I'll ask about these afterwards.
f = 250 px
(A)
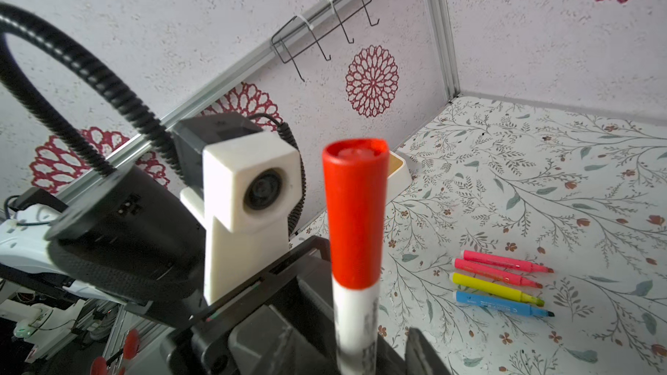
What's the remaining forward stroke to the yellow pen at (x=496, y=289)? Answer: Approx. 20.6 centimetres.
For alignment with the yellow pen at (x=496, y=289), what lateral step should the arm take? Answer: Right 21.9 centimetres.
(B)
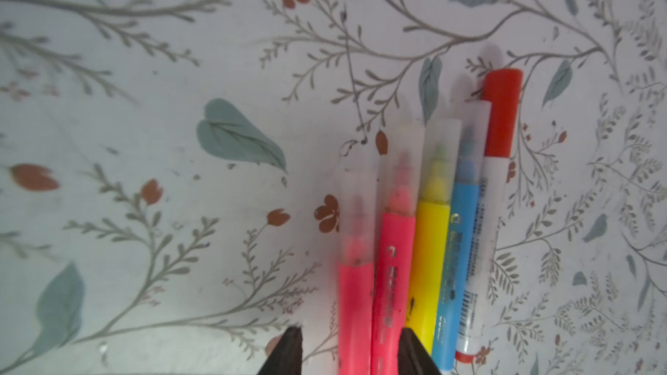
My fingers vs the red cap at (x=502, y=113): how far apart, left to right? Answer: Right 7.3 centimetres.
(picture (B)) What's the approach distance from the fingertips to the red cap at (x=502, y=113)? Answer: Approx. 5.9 centimetres.
